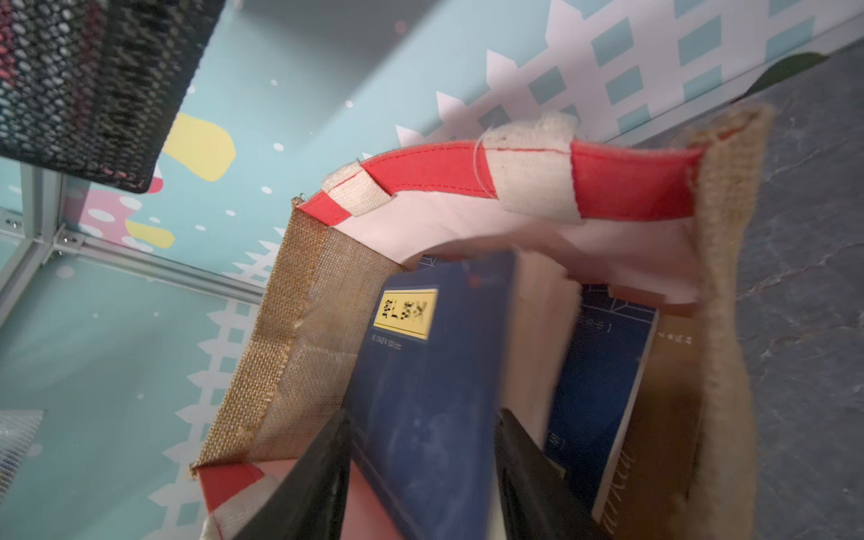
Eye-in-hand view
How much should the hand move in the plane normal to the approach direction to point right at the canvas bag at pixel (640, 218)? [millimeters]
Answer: To line the gripper up with the canvas bag at pixel (640, 218) in its own frame, it should move 72 mm right and 54 mm up.
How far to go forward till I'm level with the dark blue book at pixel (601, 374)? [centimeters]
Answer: The dark blue book at pixel (601, 374): 5.9 cm.
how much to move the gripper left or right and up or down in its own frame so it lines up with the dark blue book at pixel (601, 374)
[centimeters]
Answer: The in-plane displacement from the gripper axis to the dark blue book at pixel (601, 374) amounts to 9.4 cm right and 3.5 cm down.
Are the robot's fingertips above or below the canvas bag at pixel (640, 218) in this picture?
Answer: The robot's fingertips appear below the canvas bag at pixel (640, 218) in the picture.
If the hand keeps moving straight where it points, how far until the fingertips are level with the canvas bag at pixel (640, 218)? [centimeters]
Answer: 3.6 cm ahead.
